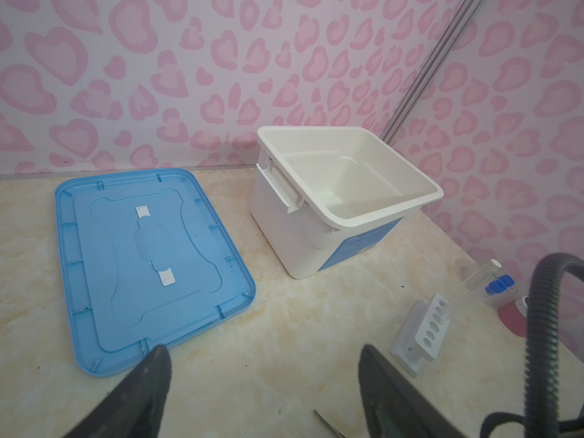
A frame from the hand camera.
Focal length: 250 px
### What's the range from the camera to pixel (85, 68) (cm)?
36.0cm

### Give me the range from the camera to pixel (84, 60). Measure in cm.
35.5cm

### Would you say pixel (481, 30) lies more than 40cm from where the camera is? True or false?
True

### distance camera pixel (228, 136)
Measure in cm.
59.0cm

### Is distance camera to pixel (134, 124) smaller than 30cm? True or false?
False

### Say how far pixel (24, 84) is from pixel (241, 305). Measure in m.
0.470m

